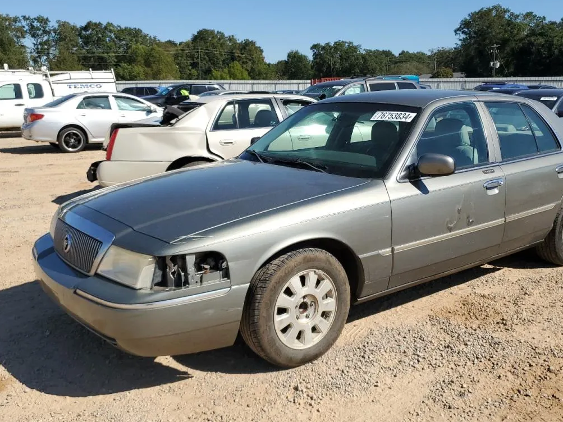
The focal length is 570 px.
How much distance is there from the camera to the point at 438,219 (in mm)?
3961

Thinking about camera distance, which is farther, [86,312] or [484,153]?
[484,153]

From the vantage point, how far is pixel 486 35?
233ft

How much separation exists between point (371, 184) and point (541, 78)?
45.8 meters

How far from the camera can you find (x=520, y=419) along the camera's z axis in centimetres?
296

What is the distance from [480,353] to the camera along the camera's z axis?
145 inches

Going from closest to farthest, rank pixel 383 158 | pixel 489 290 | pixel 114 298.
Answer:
pixel 114 298 < pixel 383 158 < pixel 489 290

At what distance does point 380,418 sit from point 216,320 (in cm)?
103

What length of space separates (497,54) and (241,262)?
238ft

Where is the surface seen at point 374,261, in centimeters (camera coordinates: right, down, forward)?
(60, 33, 367)

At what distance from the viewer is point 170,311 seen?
2.97 m

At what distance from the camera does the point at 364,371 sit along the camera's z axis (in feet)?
11.4

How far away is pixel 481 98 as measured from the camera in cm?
462

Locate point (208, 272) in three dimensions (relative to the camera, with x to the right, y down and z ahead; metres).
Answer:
(-0.39, 0.33, 3.06)

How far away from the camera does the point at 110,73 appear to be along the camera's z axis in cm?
2436

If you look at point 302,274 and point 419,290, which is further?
point 419,290

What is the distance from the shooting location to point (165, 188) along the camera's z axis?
12.7ft

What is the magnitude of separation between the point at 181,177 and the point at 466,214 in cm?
212

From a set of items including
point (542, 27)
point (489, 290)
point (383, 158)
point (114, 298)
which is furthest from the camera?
point (542, 27)

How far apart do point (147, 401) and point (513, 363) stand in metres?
2.26

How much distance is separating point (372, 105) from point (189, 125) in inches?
143

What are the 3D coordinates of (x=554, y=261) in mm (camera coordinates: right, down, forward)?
(2543, 468, 5195)

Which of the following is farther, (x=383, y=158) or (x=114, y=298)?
(x=383, y=158)
